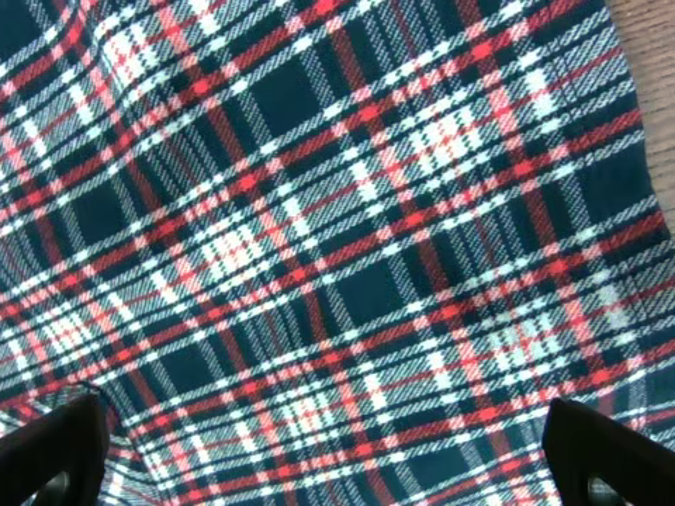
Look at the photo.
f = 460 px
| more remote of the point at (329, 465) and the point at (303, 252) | The point at (329, 465) |
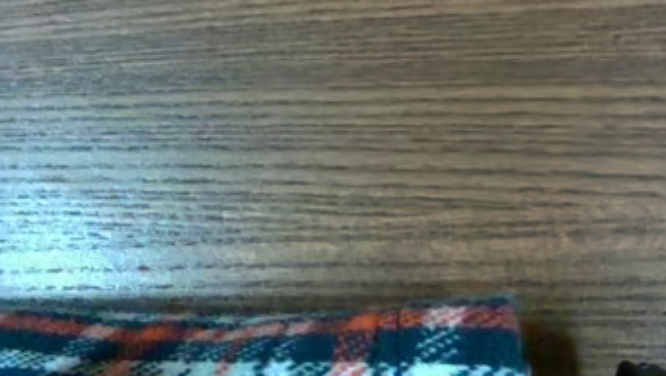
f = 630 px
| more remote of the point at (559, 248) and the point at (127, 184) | The point at (127, 184) |
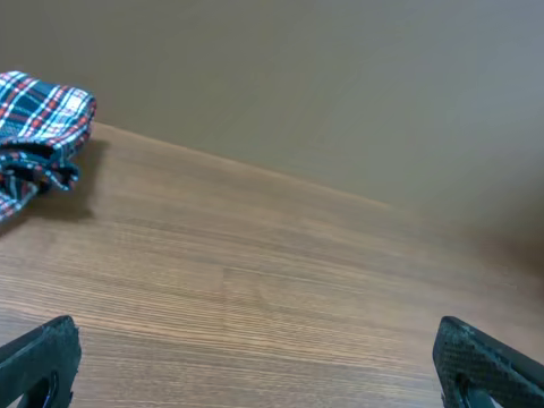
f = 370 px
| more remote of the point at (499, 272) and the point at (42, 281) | The point at (499, 272) |
